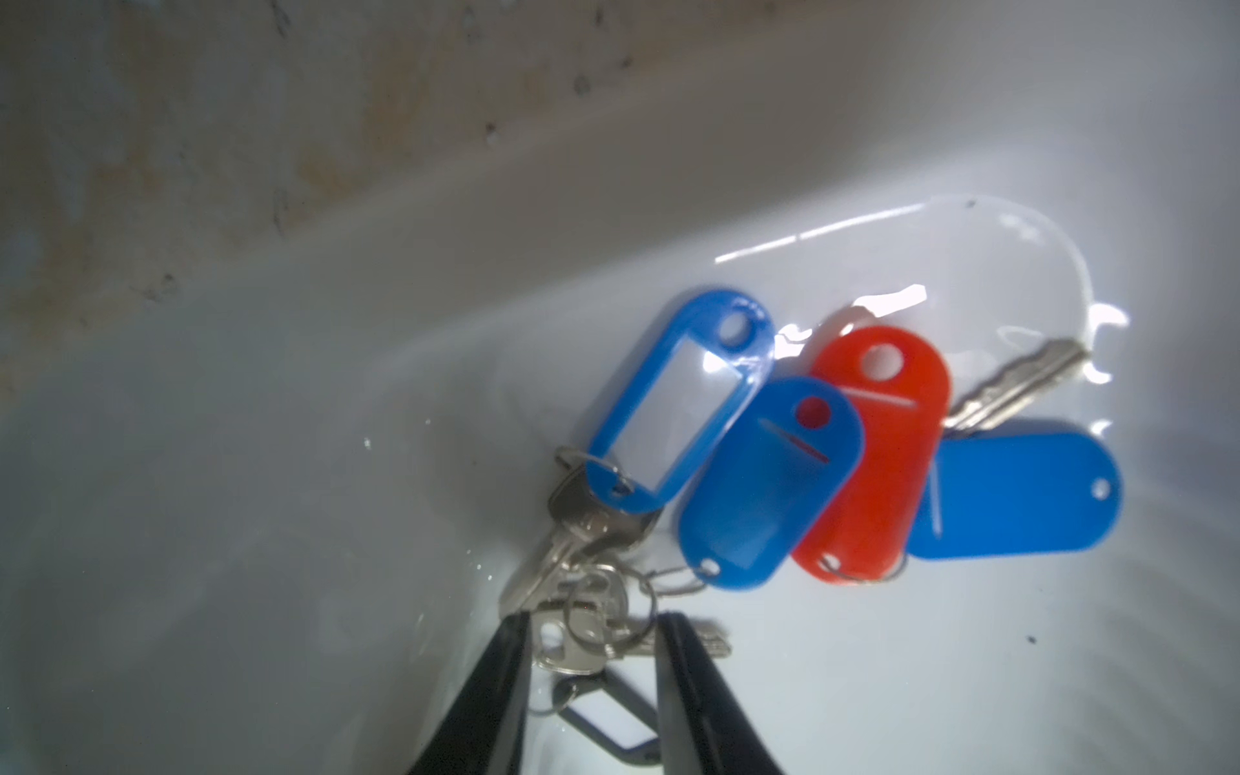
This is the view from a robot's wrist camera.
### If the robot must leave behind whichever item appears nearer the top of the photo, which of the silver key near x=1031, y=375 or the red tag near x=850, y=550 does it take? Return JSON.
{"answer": "the red tag"}

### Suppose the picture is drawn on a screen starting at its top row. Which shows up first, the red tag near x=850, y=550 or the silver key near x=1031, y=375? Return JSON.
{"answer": "the silver key"}

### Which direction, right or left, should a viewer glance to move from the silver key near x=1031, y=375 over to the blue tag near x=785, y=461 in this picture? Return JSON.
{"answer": "left"}

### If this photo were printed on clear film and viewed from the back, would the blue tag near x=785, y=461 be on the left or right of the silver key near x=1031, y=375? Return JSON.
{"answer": "right"}

